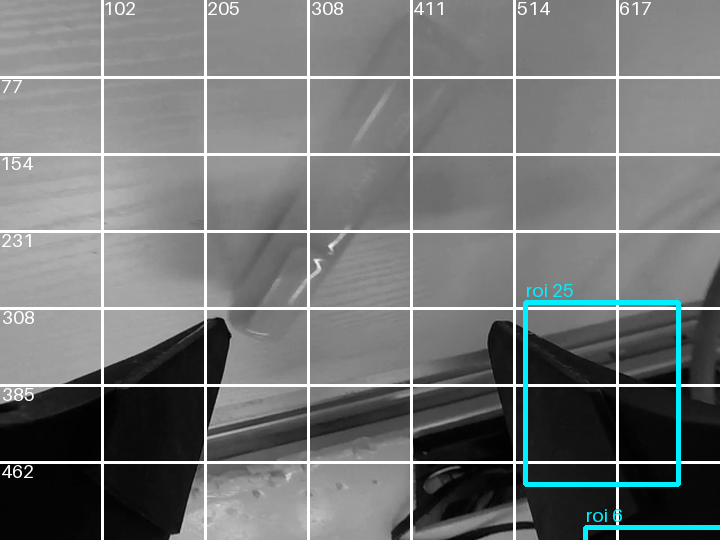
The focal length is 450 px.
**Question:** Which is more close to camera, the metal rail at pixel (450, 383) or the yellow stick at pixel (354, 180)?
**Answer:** the yellow stick

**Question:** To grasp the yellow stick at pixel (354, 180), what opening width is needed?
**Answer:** 1.0 inches

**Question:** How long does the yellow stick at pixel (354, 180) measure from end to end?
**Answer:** 4.4 inches

